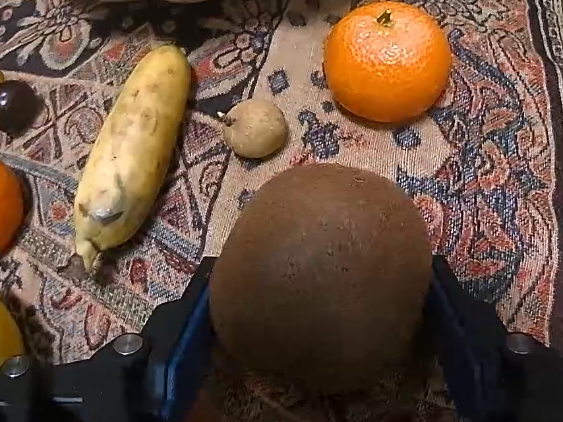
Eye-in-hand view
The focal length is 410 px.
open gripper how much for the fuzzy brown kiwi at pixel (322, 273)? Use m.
0.051 m, roughly.
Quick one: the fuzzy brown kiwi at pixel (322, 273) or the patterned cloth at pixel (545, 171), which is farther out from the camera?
Looks like the patterned cloth.
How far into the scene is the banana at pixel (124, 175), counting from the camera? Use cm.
12.8 cm from the camera.
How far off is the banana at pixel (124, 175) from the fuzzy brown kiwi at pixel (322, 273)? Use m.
roughly 0.082 m
